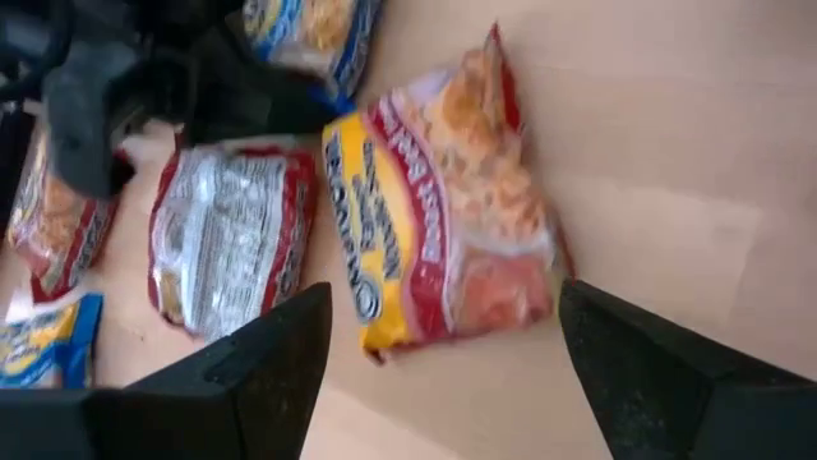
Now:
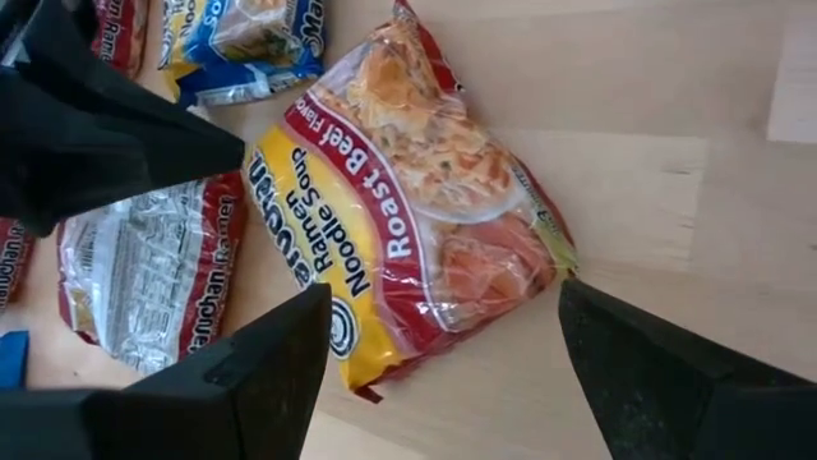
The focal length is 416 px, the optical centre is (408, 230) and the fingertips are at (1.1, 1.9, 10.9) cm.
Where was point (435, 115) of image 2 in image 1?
[493, 151]
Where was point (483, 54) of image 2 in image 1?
[551, 101]
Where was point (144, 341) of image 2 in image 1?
[227, 315]
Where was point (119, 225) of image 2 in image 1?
[205, 211]
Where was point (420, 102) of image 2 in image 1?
[484, 136]
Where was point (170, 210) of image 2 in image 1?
[252, 194]
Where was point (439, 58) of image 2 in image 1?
[512, 97]
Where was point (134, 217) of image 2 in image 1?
[219, 203]
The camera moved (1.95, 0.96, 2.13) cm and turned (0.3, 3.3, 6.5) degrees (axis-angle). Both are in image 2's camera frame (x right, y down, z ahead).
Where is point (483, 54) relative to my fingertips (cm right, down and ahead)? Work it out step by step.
Match in image 1: (551, 101)
Lens distortion: small
Without the rotation = (551, 101) rotated by (-0.3, -3.3, -6.5) degrees = (510, 92)
Parallax in y = 92 − 54 = 38 px
Pixels from centre = 92 − 230 = -138 px
Depth = (focal length × move down − pixels from centre × move ahead) / parallax = (416 × 0.96 − (-138) × 2.13) / 38 = (399.36 − (-293.94)) / 38 = 693.3 / 38 = 18.2 cm
Right of the camera = (x − centre x) × depth / focal length = (483 − 408) × 18.2 / 416 = 3.3 cm
Down from the camera = (y − centre y) × depth / focal length = (54 − 230) × 18.2 / 416 = -7.7 cm
Offset = (right, down, depth) − fingertips = (3.3, -7.7, 18.2) − (1.1, 1.9, 10.9) = (2.2, -9.6, 7.3) cm
Between the fingers? no
